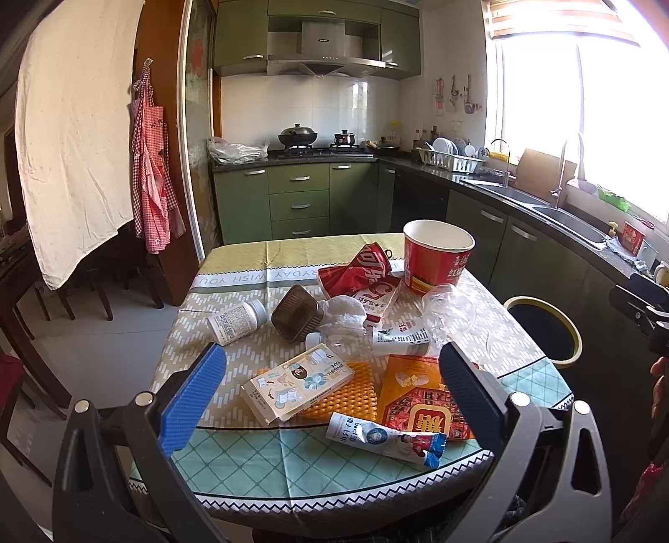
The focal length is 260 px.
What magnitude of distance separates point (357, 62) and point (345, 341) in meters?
2.14

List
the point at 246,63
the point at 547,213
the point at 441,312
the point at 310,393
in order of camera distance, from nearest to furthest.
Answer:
the point at 310,393 < the point at 441,312 < the point at 547,213 < the point at 246,63

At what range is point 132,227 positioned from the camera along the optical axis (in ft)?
3.54

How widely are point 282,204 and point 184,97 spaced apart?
1.12 m

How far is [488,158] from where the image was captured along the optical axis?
1377mm

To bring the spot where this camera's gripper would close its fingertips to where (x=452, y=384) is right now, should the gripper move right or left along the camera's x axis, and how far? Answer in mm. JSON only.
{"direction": "right", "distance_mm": 50}

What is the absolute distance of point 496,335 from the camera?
1.153 ft

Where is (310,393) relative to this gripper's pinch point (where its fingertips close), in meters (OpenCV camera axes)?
(-0.021, 0.088, 0.113)

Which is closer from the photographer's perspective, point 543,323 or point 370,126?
point 543,323

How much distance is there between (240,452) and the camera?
208mm

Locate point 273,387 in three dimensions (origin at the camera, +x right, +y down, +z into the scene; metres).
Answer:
(-0.061, 0.118, 0.244)

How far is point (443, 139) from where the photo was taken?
157.6 centimetres

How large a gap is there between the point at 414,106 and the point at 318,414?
256.0 centimetres

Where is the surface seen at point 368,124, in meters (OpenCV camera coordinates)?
(0.362, -1.461, 2.205)

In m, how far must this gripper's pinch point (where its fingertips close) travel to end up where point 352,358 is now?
0.19

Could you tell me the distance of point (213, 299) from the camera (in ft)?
1.43

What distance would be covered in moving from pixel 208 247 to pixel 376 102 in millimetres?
2036

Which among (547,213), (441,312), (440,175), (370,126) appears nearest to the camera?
(441,312)

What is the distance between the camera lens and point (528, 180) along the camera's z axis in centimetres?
107.0

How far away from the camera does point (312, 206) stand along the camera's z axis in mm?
1963

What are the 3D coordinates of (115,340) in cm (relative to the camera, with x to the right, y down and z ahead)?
(-137.5, 42.3, 116.3)

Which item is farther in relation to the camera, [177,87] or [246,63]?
[246,63]

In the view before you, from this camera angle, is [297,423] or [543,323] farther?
[543,323]

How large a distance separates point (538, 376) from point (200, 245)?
151.3 cm

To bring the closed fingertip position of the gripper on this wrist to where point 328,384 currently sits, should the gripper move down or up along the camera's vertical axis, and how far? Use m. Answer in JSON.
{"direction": "down", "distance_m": 0.082}

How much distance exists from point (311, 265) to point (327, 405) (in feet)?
1.11

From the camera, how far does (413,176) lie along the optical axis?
4.783ft
